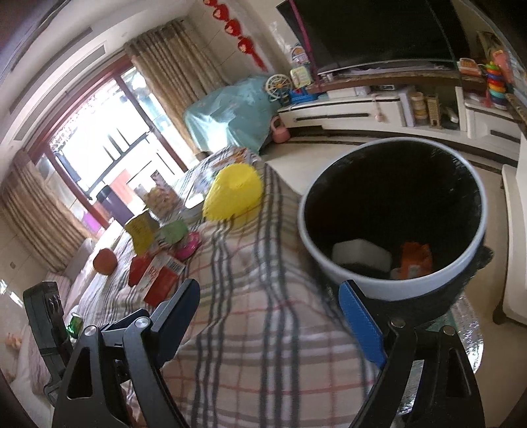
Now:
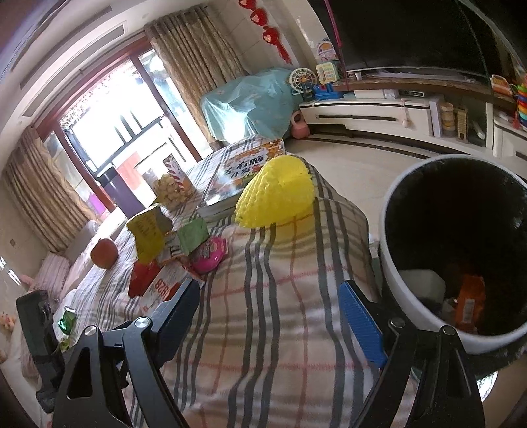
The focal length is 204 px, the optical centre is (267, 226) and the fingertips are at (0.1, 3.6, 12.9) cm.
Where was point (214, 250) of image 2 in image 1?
[191, 241]
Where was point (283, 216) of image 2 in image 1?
[239, 209]
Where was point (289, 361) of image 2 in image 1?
[238, 309]
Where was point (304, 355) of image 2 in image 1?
[247, 304]
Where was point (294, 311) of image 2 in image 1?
[243, 274]
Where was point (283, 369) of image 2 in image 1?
[233, 315]
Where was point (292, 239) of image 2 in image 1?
[244, 224]
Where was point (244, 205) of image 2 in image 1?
[207, 204]
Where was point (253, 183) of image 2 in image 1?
[213, 187]
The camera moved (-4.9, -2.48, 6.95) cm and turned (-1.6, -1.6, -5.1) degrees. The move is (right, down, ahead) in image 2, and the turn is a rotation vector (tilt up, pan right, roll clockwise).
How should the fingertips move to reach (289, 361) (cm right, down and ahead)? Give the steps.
Same point in image 1: (238, 309)
Lens distortion: too large to triangulate
Depth ≈ 12.9 cm
Right of the camera ≈ 1.6 cm
Down from the camera ≈ 10.2 cm
From the fingertips = (right, down, depth) − fingertips = (1.6, 10.2, 12.9) − (0.1, 3.6, 12.9) = (1.5, 6.6, 0.0) cm
Between the fingers? no
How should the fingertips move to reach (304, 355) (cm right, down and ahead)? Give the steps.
Same point in image 1: (247, 304)
Lens distortion: too large to triangulate
Depth ≈ 12.6 cm
Right of the camera ≈ 2.7 cm
Down from the camera ≈ 9.5 cm
From the fingertips = (right, down, depth) − fingertips = (2.7, 9.5, 12.6) − (0.1, 3.6, 12.9) = (2.6, 5.9, -0.3) cm
Between the fingers? no
